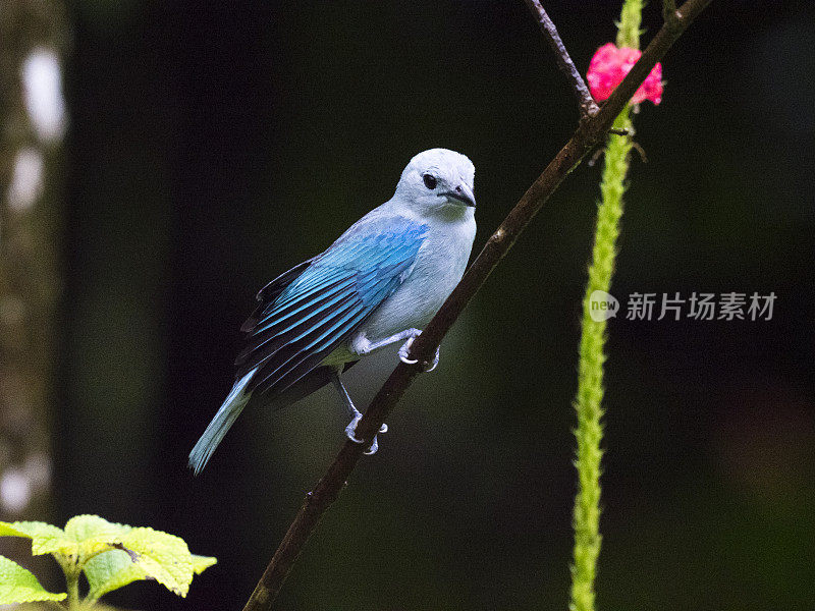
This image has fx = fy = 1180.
**Work out how far the spot at pixel <382, 293> is from the blue-gray tanager at <358, 295>. (Unit: inches)**
0.4

**From this vantage point, how far off is the spot at pixel <382, 293> in inches?**
16.7

**20 in — is the blue-gray tanager closer than that to the camera? Reply YES or NO.**
YES

**Guess how far the spot at pixel <430, 273> is from the lens. (Unit: inches)**
16.7

**distance camera the spot at pixel <387, 280>
(Unit: inches)**
16.7

**How far off is the spot at pixel <287, 290> from whoever took this picture in inches?**
16.7

